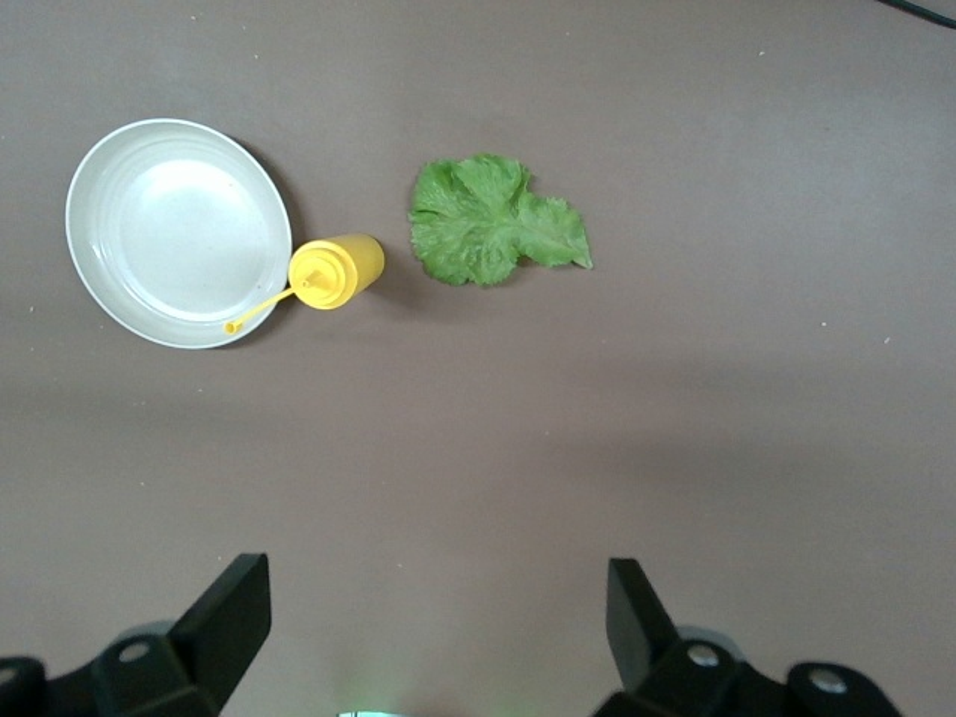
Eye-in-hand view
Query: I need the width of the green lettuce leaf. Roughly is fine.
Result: approximately 143 mm
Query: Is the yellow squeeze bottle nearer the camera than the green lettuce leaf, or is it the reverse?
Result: the yellow squeeze bottle
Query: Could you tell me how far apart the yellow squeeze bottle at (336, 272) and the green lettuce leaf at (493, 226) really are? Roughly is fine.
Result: approximately 174 mm
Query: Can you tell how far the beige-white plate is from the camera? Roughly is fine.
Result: approximately 521 mm
